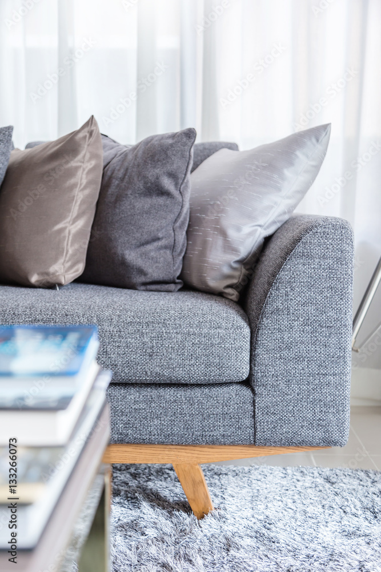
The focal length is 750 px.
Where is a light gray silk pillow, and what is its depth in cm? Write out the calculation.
Location: (246, 206)
Opposite edges: (186, 283), (328, 124)
Apparent size = √((328 - 186)² + (283 - 124)²) = 213 px
True size ≈ 50.3 cm
Depth = focal length · true size / apparent size = 750 · 50.3 / 213 = 177.1 cm
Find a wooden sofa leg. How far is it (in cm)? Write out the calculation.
Location: (195, 488)
Opposite edges: (183, 463), (205, 513)
Apparent size = √((205 - 183)² + (513 - 463)²) = 55 px
True size ≈ 11.7 cm
Depth = focal length · true size / apparent size = 750 · 11.7 / 55 = 159.5 cm
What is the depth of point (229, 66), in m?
2.339
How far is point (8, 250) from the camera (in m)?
1.776
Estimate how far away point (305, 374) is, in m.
1.534
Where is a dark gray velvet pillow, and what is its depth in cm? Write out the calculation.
Location: (141, 213)
Opposite edges: (125, 286), (160, 135)
Apparent size = √((160 - 125)² + (286 - 135)²) = 155 px
True size ≈ 36.6 cm
Depth = focal length · true size / apparent size = 750 · 36.6 / 155 = 177.1 cm
